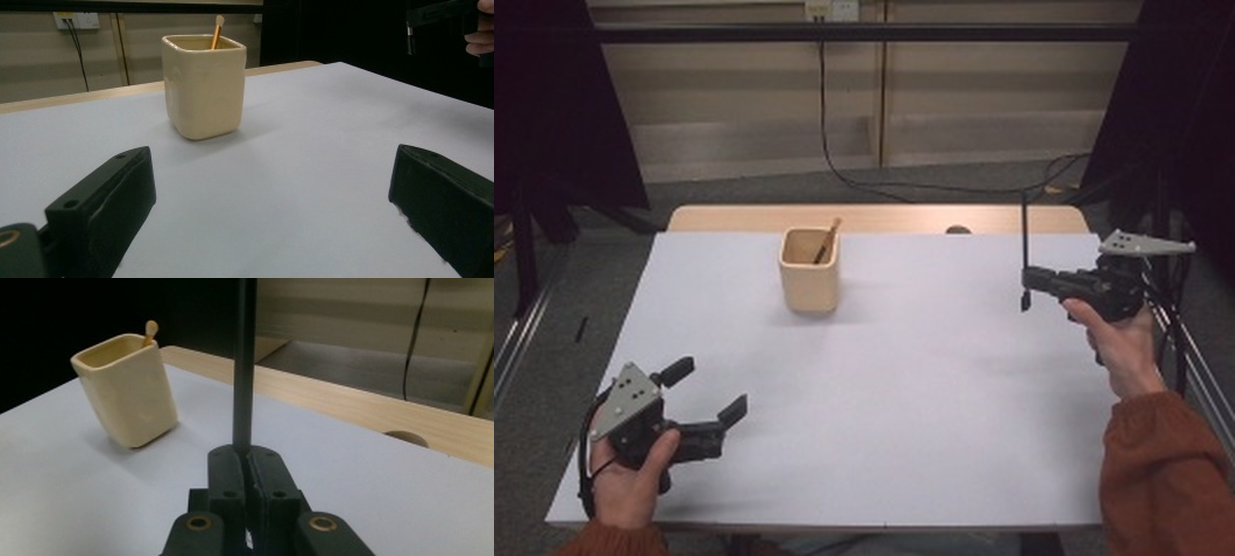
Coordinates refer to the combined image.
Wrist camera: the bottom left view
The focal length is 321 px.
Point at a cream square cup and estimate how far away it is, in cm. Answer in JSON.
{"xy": [125, 390], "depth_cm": 33.9}
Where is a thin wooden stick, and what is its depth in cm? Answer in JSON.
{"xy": [150, 333], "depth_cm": 33.3}
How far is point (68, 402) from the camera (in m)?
0.536
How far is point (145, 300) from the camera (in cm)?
100.8
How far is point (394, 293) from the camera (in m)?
1.161
